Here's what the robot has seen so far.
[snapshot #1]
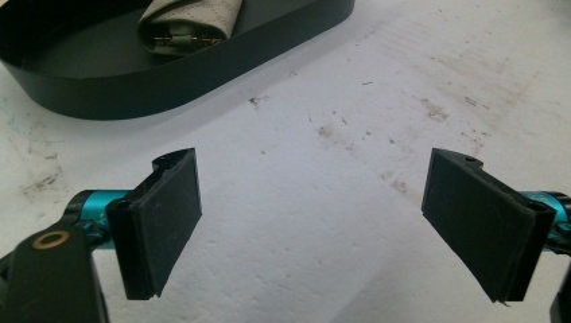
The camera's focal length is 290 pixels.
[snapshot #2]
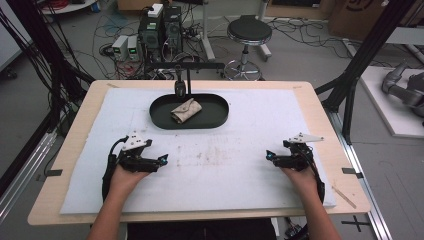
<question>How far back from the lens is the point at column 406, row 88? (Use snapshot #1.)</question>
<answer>20.5cm</answer>
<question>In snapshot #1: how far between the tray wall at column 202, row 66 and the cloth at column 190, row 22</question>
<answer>4.6cm</answer>
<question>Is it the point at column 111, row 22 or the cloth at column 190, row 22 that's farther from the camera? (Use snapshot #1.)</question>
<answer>the point at column 111, row 22</answer>
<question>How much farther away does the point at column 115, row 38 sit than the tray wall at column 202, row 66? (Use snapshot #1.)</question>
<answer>4.9cm</answer>
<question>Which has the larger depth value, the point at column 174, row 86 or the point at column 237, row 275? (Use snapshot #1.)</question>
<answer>the point at column 174, row 86</answer>
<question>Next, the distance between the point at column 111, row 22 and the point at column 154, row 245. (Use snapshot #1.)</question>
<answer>24.1cm</answer>
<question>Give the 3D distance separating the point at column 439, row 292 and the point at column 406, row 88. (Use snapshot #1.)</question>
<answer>13.9cm</answer>
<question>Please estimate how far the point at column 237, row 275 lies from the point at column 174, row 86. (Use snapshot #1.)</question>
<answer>11.3cm</answer>
